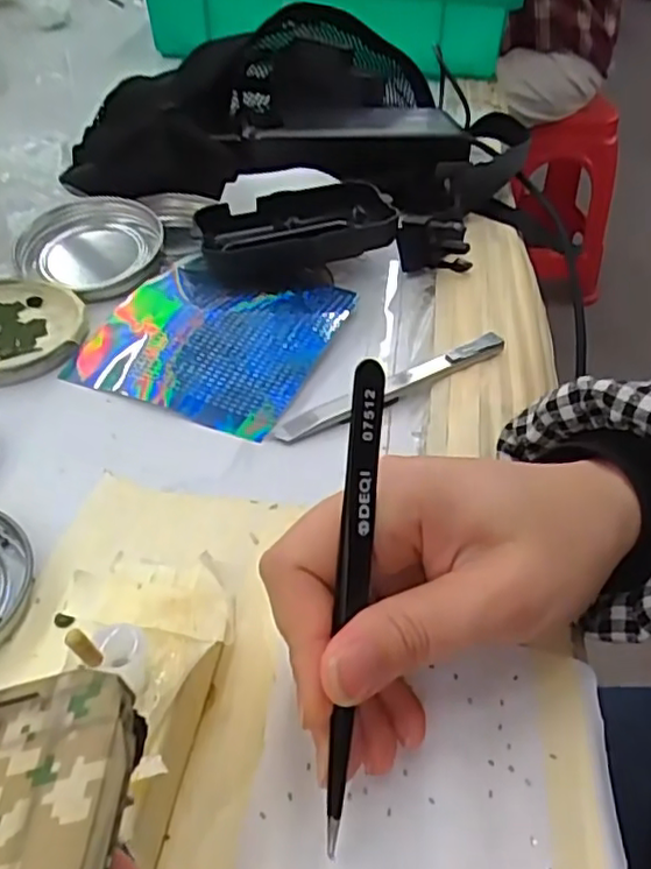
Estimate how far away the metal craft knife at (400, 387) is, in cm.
34.1
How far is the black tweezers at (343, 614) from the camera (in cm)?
19.7
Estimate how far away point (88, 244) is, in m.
0.387
